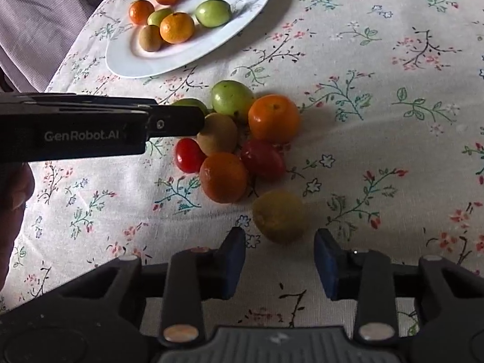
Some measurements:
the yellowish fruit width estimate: 27 mm
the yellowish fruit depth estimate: 166 mm
